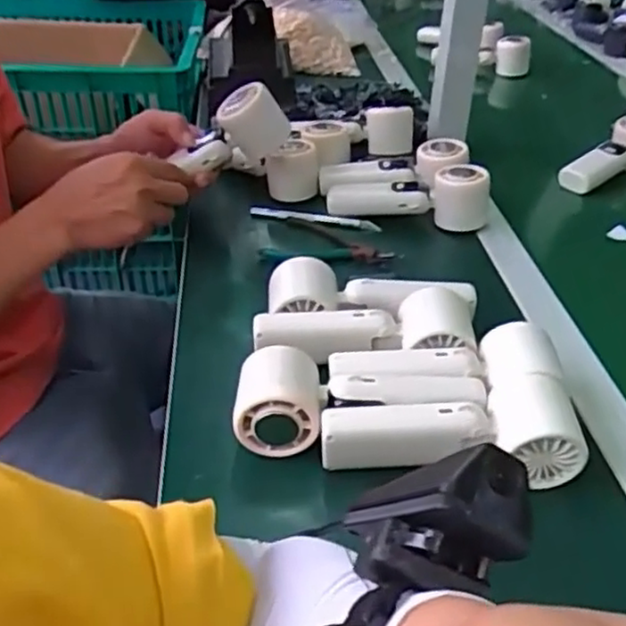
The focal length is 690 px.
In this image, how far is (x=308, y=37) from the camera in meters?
1.098

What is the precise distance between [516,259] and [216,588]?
0.479 metres

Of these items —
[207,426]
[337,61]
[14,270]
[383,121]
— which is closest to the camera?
[207,426]

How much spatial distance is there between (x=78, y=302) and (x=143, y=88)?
31.5cm

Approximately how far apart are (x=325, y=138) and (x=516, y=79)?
59.9 centimetres

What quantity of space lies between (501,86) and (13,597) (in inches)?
47.35

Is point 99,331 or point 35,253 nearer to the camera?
point 35,253

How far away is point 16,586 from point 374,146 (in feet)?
2.444

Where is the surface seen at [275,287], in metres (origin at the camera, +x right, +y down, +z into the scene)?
(-0.030, -0.021, 0.566)

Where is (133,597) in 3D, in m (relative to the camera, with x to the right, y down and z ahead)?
(-0.058, 0.092, 0.228)

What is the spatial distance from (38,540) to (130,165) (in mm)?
463

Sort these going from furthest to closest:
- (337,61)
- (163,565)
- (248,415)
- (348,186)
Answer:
(337,61) > (348,186) > (248,415) > (163,565)

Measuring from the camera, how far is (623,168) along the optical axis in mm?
828

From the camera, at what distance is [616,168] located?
0.822m

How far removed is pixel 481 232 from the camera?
0.717 metres

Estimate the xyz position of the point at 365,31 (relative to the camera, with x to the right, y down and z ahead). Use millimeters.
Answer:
(99, -531, 1298)

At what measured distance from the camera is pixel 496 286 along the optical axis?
0.645 meters

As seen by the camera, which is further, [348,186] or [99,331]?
[99,331]

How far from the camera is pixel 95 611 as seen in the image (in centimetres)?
21.5

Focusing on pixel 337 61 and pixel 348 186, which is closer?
pixel 348 186

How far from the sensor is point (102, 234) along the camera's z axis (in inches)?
24.85

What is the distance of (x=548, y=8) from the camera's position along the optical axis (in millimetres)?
1591

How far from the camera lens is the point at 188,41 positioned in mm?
1151
